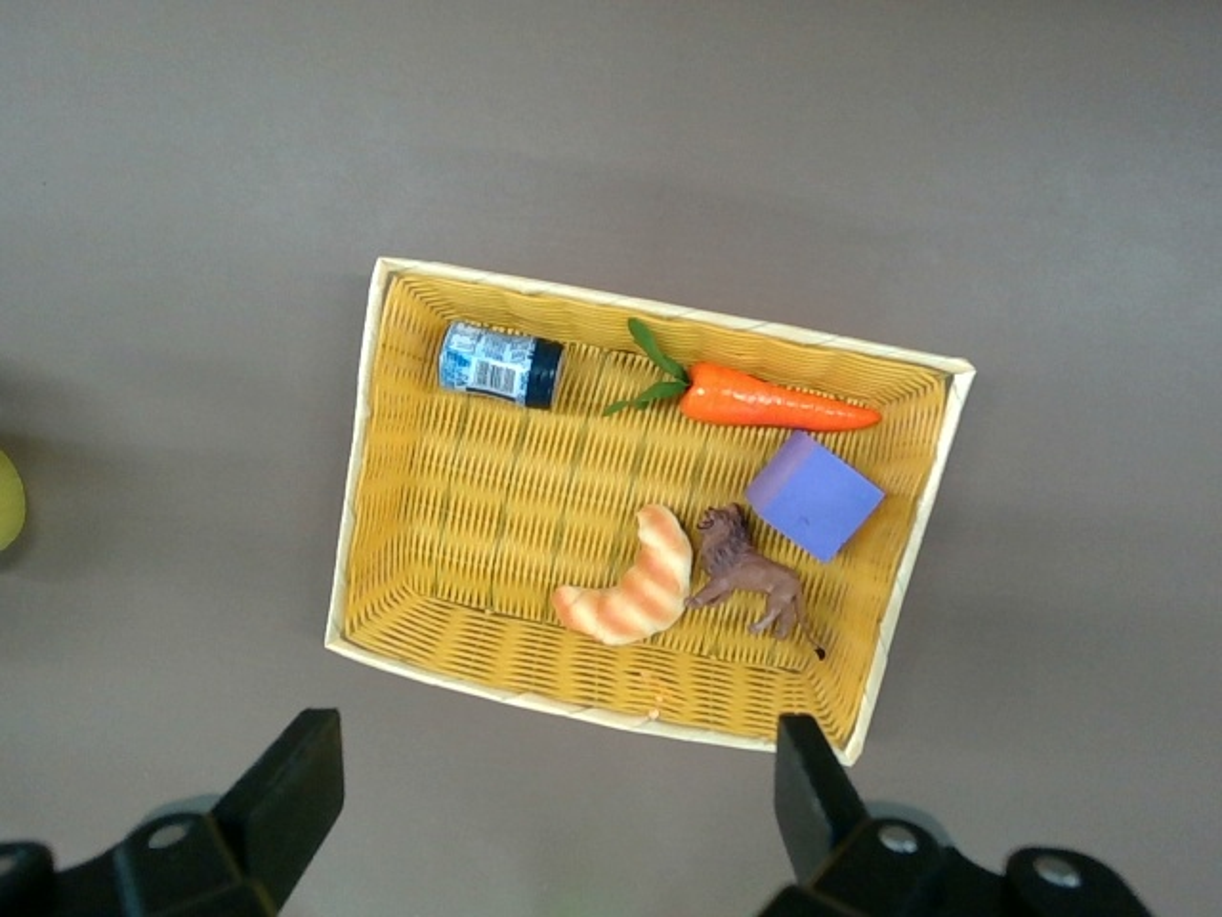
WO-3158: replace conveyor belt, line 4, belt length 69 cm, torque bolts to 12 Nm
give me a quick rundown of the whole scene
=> A yellow woven basket with a pale rim sits on a plain grey surface, holding a toy carrot, a croissant, a lion figure, a purple block and a small blue-labelled container with a dark cap. Part of a yellow-green rounded object shows at the left edge. Two black gripper fingers come in from the bottom.
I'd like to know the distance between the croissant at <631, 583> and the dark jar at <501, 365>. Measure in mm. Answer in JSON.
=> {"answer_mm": 158}
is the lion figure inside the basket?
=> Yes, the lion is inside the basket.
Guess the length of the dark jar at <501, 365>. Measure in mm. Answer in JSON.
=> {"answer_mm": 69}
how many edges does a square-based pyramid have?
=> A square-based pyramid has 8 edges.
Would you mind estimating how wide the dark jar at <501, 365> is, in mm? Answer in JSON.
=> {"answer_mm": 37}
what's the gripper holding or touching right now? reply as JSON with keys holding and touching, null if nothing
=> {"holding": null, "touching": null}
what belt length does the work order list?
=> The work order lists a belt length of 69 cm.
